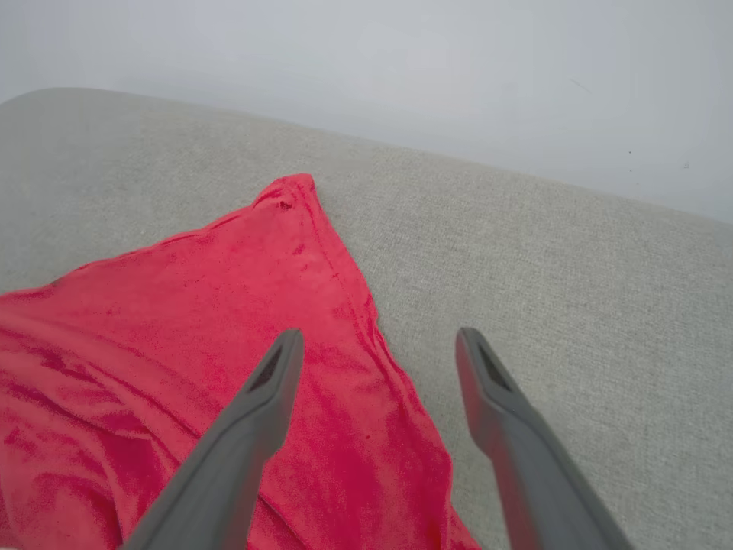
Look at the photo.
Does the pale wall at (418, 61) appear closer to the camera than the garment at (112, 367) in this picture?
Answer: No.
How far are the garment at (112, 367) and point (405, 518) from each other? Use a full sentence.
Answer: In the real scene, the garment at (112, 367) and point (405, 518) are separated by 195 mm, point to point.
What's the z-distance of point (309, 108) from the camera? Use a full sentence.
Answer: From where the picture was taken, point (309, 108) is about 556 mm away.
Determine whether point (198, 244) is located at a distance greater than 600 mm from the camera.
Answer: No.
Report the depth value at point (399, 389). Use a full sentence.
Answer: From the lens, point (399, 389) is about 222 mm away.
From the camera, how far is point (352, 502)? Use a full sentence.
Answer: Point (352, 502) is at a depth of 196 mm.
